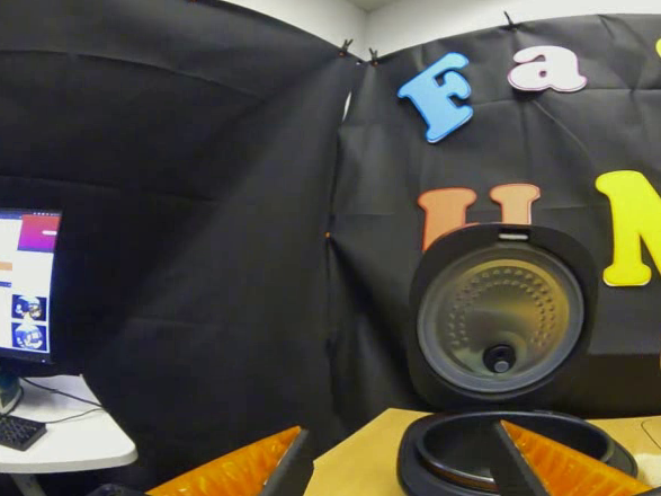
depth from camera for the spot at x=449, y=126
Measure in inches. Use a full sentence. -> The depth of the spot at x=449, y=126 is 36.0 inches.
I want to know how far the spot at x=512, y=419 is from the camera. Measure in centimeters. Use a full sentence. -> The spot at x=512, y=419 appears at a camera distance of 30.0 centimeters.
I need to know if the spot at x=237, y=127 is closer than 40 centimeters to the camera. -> no
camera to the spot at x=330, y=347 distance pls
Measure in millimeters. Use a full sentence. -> Looking through the camera, the spot at x=330, y=347 is about 944 millimeters away.
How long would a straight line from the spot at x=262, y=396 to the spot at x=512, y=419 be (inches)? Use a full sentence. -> In the real scene, the spot at x=262, y=396 and the spot at x=512, y=419 are separated by 26.4 inches, point to point.
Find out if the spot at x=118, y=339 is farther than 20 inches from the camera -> yes
